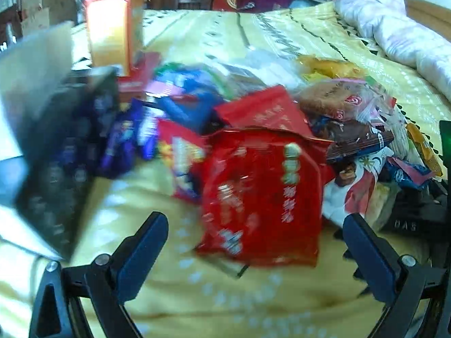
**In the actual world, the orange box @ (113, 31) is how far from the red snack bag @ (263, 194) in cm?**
29.0 cm.

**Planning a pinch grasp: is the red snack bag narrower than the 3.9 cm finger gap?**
No.

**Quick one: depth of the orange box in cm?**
20.0 cm.

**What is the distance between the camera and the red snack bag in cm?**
11.2 cm.

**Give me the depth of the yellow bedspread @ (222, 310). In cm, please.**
10.2 cm.

